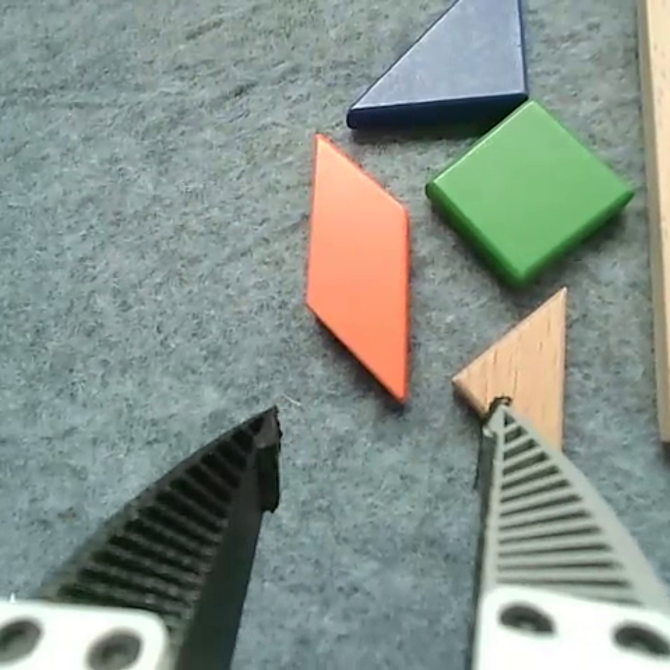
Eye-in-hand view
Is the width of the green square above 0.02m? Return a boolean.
True
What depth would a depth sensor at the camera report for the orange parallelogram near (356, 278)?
The orange parallelogram near (356, 278) appears at a camera distance of 0.158m.
